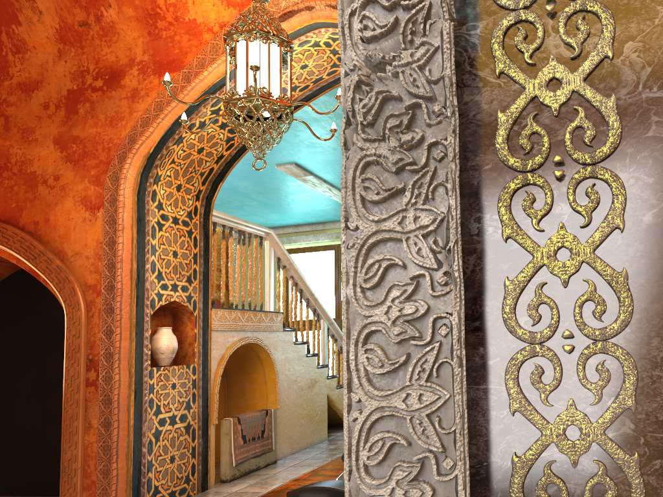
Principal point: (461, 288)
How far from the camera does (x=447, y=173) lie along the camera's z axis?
105 centimetres

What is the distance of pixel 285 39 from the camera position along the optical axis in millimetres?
3839

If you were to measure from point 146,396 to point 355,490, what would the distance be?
5.05 metres

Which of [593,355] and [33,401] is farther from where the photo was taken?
[33,401]

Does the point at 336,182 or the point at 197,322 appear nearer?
the point at 197,322

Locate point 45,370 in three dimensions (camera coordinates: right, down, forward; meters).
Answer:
(-4.66, 0.92, 6.16)

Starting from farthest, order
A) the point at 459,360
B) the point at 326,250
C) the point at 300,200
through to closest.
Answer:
1. the point at 326,250
2. the point at 300,200
3. the point at 459,360

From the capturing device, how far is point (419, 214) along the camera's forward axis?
41.1 inches

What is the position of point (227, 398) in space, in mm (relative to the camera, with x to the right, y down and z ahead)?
(-3211, 1508, 7535)

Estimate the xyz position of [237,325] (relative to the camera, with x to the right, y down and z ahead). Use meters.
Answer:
(-2.71, 0.44, 6.60)

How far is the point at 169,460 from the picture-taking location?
542cm

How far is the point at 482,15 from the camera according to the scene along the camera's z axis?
3.81 feet

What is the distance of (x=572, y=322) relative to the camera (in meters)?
1.07

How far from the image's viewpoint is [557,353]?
1.07m

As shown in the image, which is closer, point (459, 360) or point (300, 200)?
point (459, 360)

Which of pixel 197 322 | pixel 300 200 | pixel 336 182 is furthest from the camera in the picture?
pixel 300 200

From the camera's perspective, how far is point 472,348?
3.62ft

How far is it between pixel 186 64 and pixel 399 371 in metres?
5.30

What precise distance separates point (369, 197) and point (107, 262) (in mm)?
5126

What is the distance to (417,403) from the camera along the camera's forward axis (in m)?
1.00

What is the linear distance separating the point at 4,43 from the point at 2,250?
2.06m

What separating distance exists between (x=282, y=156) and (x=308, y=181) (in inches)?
48.4

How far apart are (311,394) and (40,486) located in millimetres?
3312
